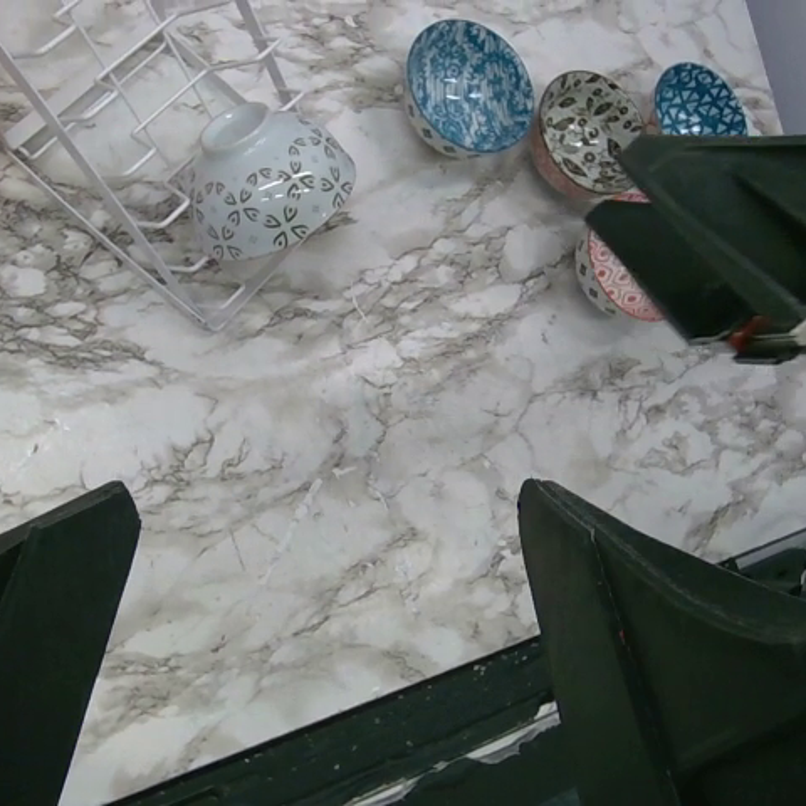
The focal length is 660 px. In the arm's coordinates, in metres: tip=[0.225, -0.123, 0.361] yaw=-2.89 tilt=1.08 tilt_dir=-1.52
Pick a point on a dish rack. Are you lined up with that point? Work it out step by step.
Dish rack: pixel (104, 138)
Going straight down, the gripper lands at: (182, 516)
Gap right in the image ≈ -0.068 m
Gap up in the image ≈ 0.279 m
Image right, in the arm's axes = (cos(yaw), sin(yaw)) = (cos(-2.89), sin(-2.89)) = (-0.969, -0.249)
Image up, in the arm's axes = (-sin(yaw), cos(yaw)) = (0.249, -0.969)
Move = gap right × image right + gap up × image up = -0.068 × (-0.969, -0.249) + 0.279 × (0.249, -0.969) = (0.135, -0.253) m
Goal = tip + move = (0.225, -0.123) + (0.135, -0.253) = (0.360, -0.376) m
Distance to move = √(0.135² + (-0.253)²) = 0.287 m
Lined up (within 0.02 m)? 0.287 ≥ 0.02, so no
